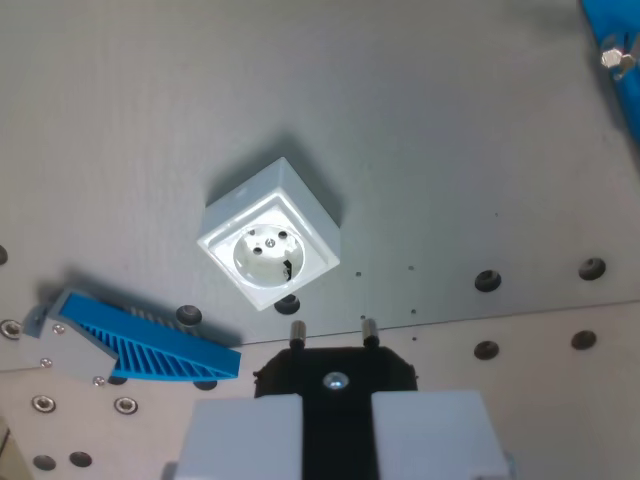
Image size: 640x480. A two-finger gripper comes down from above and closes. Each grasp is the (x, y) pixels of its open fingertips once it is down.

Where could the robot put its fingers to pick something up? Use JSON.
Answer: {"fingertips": [[217, 269], [334, 198]]}

